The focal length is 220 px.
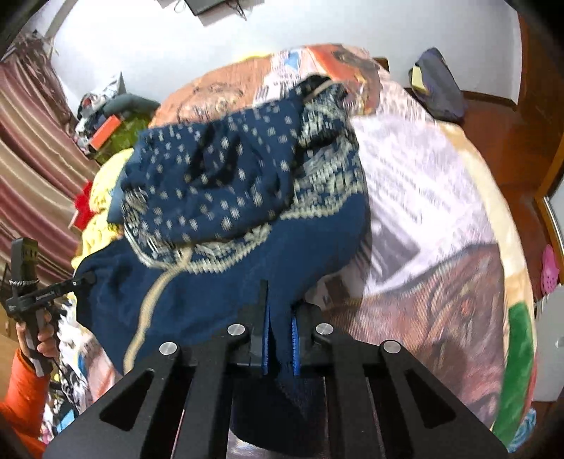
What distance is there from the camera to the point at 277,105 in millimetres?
300

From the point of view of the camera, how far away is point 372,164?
0.757 ft

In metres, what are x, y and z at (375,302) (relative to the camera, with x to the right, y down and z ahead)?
(0.081, 0.054, 0.154)

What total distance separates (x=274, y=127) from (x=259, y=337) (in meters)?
0.278

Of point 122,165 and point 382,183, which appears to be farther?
point 122,165

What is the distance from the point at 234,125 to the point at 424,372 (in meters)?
0.364

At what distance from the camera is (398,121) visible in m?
0.269

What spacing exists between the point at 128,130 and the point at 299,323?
5.835 ft

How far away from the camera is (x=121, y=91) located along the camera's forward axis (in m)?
1.131

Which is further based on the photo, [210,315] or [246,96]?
[246,96]

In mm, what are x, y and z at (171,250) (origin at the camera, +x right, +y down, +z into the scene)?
(-127, 19, 247)

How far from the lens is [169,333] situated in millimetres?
157

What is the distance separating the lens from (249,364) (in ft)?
0.208

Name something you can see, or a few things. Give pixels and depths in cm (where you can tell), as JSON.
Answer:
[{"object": "printed patchwork cover", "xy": [441, 212], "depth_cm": 16.3}, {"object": "dark bag", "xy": [439, 84]}]

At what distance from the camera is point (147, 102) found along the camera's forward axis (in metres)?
1.235

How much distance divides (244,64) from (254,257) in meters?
0.737

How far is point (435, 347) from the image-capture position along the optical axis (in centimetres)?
11.4

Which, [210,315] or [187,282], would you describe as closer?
[210,315]
